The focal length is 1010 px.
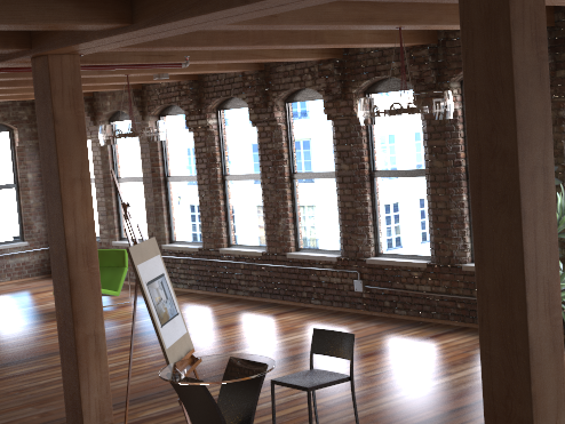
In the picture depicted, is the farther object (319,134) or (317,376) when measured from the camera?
(319,134)

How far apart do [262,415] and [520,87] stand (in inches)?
175

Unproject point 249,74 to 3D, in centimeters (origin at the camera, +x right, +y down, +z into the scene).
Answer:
(-43, -180, 1328)

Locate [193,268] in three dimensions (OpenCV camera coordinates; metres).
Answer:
(-1.33, 0.84, 15.08)

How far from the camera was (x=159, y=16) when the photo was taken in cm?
658

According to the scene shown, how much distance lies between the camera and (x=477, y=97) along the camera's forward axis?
4894 millimetres

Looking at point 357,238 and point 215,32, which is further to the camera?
point 357,238

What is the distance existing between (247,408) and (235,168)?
838 centimetres

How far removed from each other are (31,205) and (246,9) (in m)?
12.6

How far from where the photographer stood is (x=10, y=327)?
1334 cm

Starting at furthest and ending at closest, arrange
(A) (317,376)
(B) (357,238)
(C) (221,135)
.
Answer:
(C) (221,135) > (B) (357,238) > (A) (317,376)

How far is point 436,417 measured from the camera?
796 cm

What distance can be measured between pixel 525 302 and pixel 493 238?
34cm

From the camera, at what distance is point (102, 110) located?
16.5 m

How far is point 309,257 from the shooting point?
13.1m

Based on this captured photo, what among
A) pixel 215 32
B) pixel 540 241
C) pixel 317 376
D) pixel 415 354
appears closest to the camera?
pixel 540 241

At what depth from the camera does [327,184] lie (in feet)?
42.5

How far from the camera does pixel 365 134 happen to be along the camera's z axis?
484 inches

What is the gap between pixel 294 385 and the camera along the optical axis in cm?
645

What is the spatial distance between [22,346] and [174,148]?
4569mm

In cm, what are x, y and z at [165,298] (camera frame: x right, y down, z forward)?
(-91, 68, 784)

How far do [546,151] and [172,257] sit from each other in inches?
432

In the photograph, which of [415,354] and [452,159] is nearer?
[415,354]
